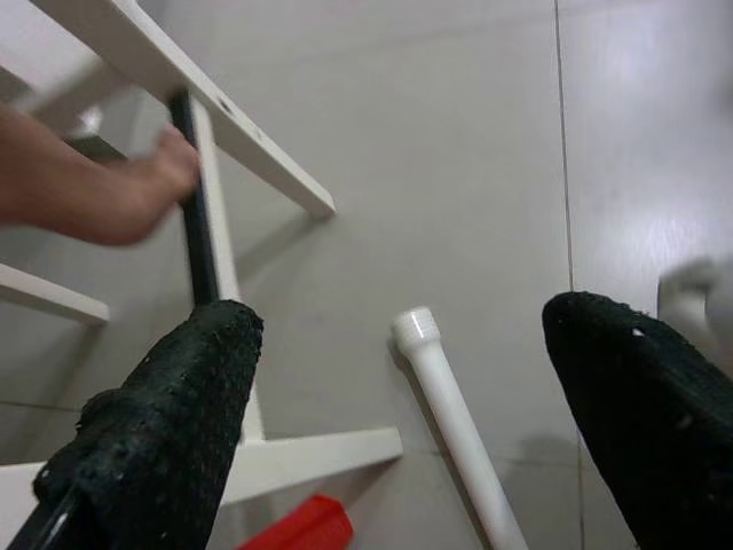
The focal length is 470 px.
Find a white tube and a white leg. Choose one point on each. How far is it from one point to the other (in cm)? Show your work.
White tube: pixel (416, 331), depth ≈ 54.0 cm
White leg: pixel (24, 289), depth ≈ 62.7 cm
Difference across the image ≈ 52.2 cm
Depth difference = 62.7 − 54.0 = 8.7 cm
Distance = √(difference across the image² + depth difference²) = √(52.2² + 8.7²) = 52.9 cm
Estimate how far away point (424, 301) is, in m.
0.583
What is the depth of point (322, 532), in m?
0.499
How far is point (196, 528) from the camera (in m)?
0.068
